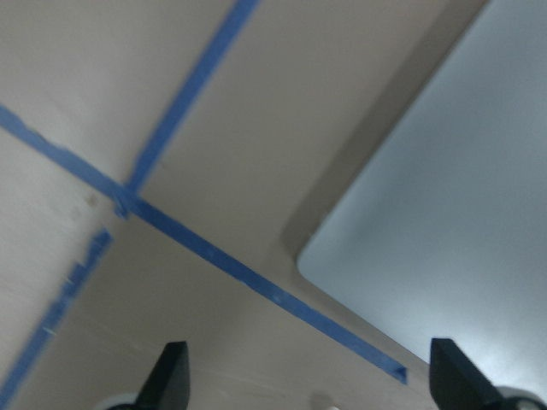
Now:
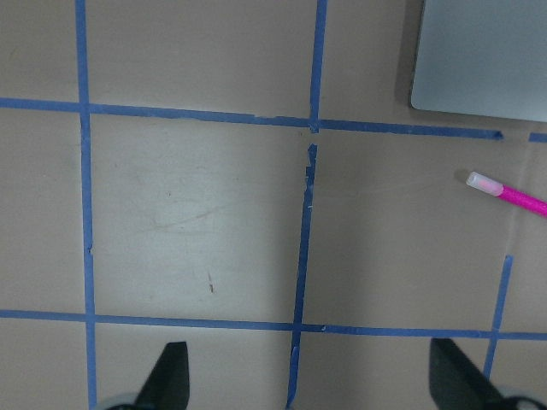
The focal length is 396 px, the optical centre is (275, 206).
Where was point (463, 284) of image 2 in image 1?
out of view
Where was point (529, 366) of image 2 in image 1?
out of view
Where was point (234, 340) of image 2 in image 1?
out of view
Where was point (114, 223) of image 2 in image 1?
out of view
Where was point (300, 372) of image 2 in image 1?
out of view
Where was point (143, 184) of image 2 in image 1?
out of view
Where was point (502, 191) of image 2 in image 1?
out of view
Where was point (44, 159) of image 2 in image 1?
out of view
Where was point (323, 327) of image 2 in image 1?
out of view
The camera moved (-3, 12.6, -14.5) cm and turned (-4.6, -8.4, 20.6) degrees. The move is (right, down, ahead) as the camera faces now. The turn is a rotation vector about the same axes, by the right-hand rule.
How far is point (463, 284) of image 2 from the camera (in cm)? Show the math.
Match in image 1: out of view, so can't triangulate
Estimated depth ~ 46.9 cm
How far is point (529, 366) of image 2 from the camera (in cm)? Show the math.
Match in image 1: out of view, so can't triangulate
Estimated depth ~ 49.4 cm
